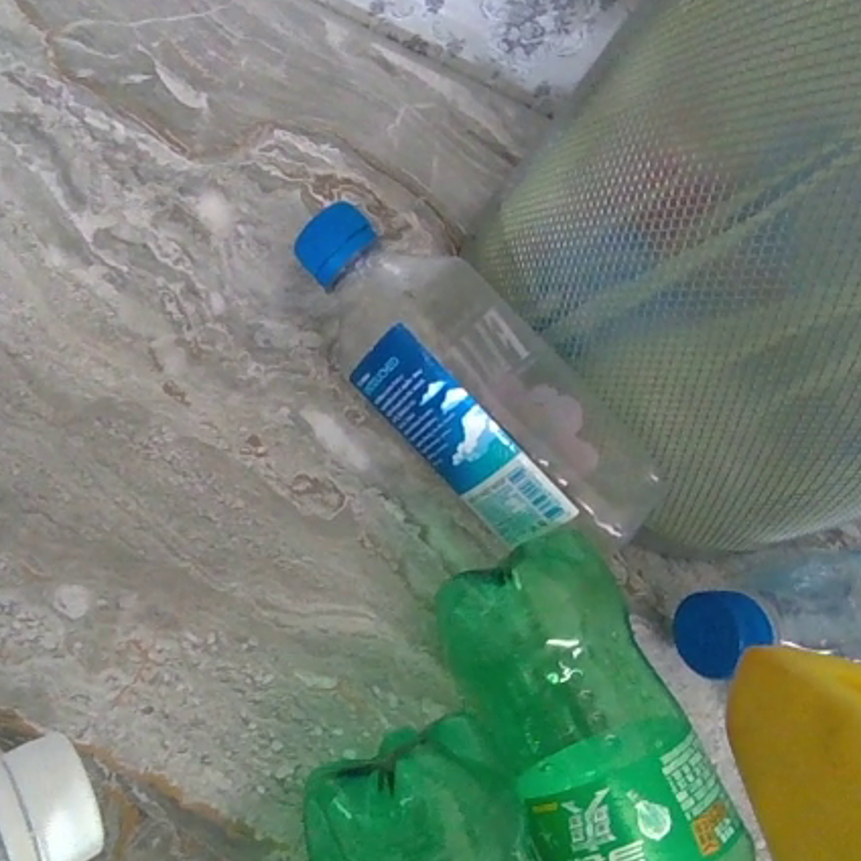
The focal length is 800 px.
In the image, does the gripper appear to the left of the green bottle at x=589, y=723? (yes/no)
yes
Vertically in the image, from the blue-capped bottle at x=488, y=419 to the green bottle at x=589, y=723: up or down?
down
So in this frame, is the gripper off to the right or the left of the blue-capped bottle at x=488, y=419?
left
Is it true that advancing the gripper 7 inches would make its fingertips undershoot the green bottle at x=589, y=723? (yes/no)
no
